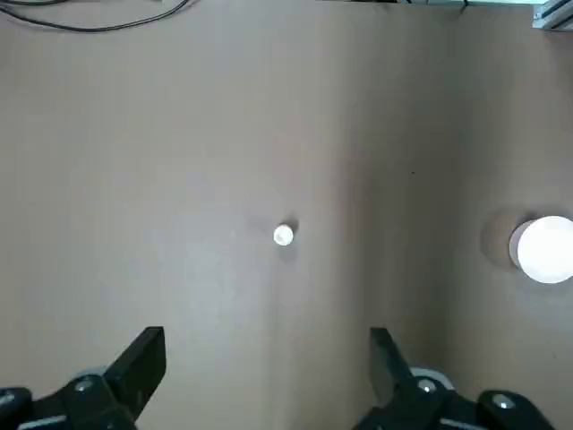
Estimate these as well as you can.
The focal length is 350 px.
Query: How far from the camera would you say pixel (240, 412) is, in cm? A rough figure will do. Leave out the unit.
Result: 68
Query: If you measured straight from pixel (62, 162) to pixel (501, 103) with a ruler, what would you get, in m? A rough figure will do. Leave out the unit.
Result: 0.81
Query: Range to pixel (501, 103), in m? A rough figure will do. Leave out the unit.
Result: 0.63
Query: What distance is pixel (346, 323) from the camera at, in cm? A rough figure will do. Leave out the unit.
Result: 66
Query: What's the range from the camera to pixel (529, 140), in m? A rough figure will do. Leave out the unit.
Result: 0.63
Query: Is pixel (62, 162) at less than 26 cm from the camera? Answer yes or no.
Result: No.
